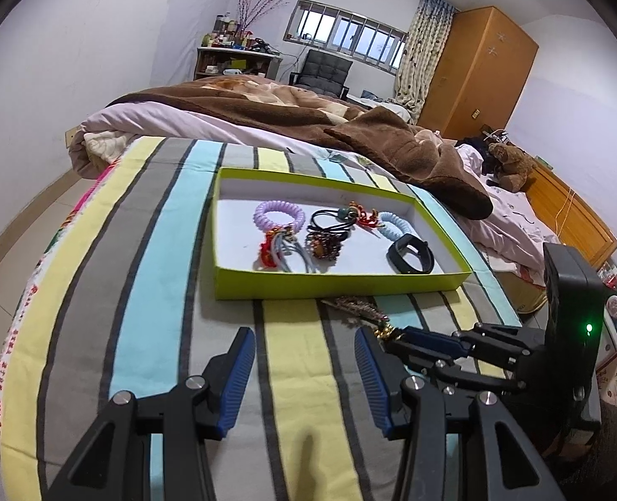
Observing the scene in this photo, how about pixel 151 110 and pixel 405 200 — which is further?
pixel 151 110

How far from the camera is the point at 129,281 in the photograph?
16.2cm

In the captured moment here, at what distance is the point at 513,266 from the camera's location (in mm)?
695

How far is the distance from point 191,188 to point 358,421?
0.919ft

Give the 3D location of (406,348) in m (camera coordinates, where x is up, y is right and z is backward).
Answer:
(-0.071, 0.073, -0.172)

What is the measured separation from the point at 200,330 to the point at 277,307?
61mm

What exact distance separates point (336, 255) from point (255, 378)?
136 millimetres

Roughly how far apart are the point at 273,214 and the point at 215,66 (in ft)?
7.98

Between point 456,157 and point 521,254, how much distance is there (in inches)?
16.66

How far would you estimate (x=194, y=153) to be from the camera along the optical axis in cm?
32.9

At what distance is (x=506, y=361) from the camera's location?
14.1 cm

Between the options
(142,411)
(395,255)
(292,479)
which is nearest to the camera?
(142,411)

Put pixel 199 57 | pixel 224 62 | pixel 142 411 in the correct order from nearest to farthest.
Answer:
pixel 142 411 < pixel 199 57 < pixel 224 62

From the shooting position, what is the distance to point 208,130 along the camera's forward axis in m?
0.51

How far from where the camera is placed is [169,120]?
1.577 feet

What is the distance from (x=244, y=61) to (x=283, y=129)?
196.2 cm

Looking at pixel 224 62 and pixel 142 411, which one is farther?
pixel 224 62

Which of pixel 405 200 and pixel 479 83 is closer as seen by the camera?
pixel 405 200

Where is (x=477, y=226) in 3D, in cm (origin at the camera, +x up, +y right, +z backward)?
(8.1, 51.2, -66.3)

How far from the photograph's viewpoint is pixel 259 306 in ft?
0.61

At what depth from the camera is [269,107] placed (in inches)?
27.03

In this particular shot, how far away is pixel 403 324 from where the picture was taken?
0.22 m

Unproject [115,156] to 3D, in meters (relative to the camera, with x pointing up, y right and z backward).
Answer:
(0.225, -0.441, -0.443)
